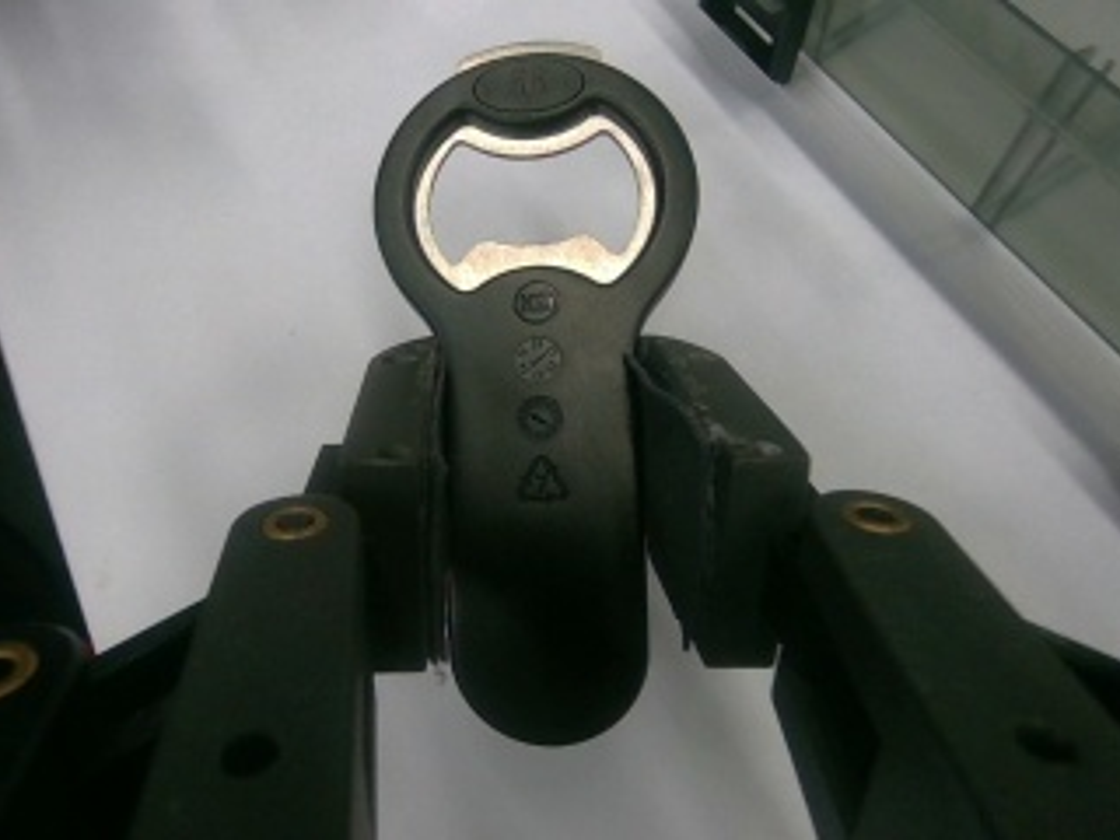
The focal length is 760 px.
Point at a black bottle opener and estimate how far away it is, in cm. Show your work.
Location: (533, 309)
Endpoints: (479, 715), (552, 51)
Apparent size = √((552 - 479)² + (715 - 51)²) = 668 px
Real size ≈ 8.3 cm
Depth = focal length × real size / apparent size = 760 × 8.3 / 668 = 9.4 cm
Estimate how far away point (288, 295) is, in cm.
17.3
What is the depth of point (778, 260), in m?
0.146
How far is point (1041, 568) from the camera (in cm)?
12.1
